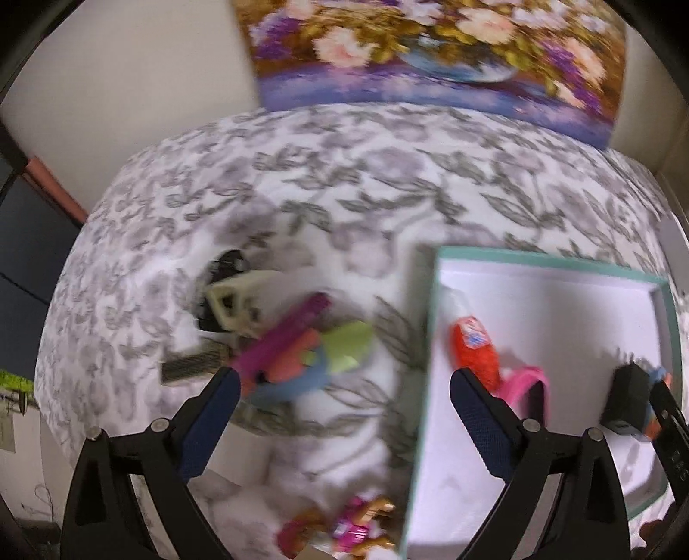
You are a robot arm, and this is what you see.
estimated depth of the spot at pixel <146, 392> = 20 cm
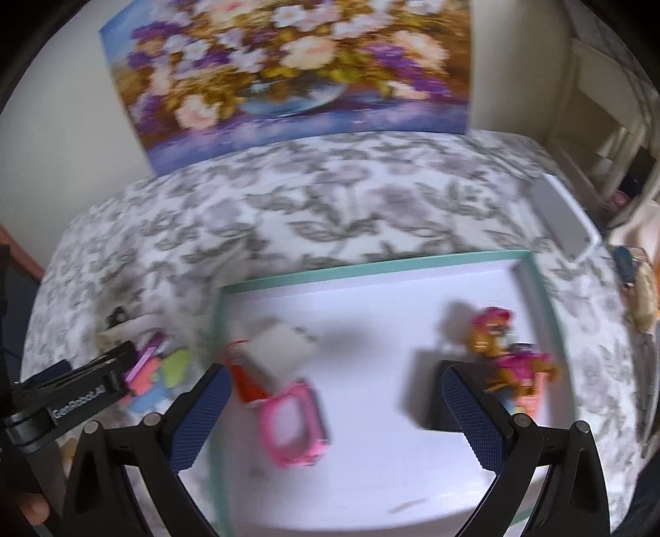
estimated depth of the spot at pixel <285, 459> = 16 cm
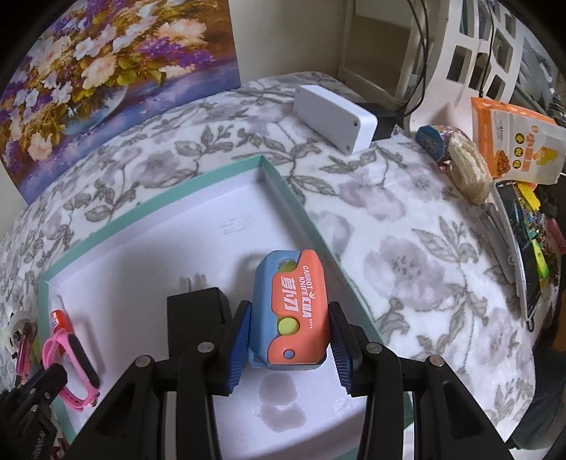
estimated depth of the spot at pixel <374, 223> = 18 cm
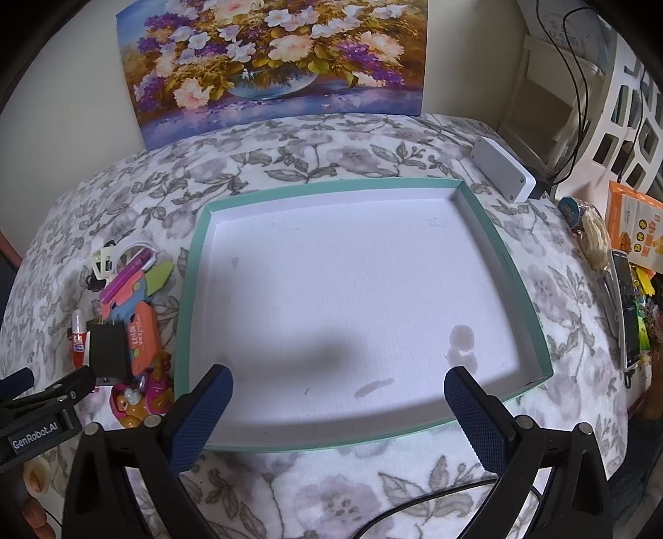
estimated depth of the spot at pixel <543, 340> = 16 cm
